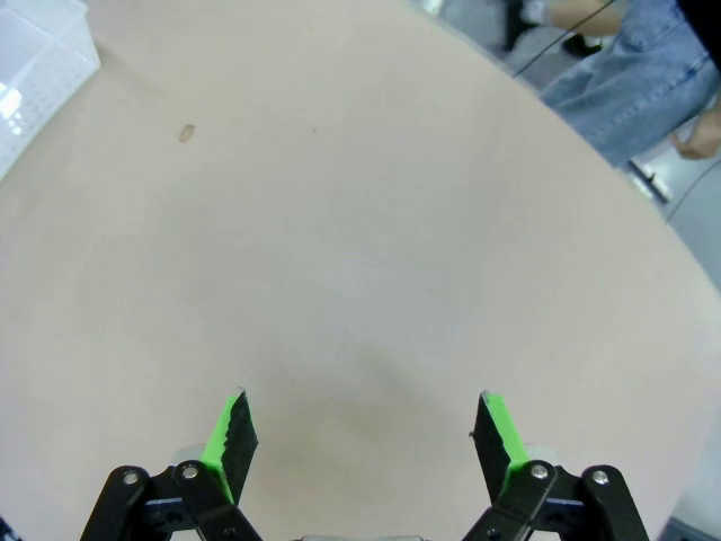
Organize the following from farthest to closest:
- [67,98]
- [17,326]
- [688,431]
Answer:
[688,431], [67,98], [17,326]

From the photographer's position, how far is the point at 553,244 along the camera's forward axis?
0.31 m

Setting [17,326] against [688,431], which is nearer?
[17,326]

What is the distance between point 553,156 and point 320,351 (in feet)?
0.85

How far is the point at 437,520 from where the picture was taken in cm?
26.1

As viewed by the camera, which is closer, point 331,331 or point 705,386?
point 331,331

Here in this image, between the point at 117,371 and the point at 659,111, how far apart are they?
0.84 meters

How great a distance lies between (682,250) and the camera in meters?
0.34

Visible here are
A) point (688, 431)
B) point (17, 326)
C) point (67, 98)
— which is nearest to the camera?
point (17, 326)

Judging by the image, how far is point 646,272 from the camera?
0.33 metres

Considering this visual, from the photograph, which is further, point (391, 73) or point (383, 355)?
point (391, 73)

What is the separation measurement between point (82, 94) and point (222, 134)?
0.15 meters

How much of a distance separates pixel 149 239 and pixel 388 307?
174mm

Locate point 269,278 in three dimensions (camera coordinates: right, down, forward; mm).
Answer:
(-61, -5, 269)

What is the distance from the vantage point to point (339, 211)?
284 millimetres

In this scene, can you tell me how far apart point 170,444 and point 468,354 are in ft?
0.71

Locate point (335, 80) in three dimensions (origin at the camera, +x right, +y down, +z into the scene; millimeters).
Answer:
(-21, -166, 302)

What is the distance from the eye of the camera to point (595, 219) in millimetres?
323

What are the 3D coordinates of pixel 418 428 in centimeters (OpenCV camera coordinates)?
(3.9, 9.8, 26.9)

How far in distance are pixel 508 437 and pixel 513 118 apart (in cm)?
30.3

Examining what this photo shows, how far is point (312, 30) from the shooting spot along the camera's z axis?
0.31 metres

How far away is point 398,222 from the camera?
0.951 ft

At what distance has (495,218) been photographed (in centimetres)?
30.4
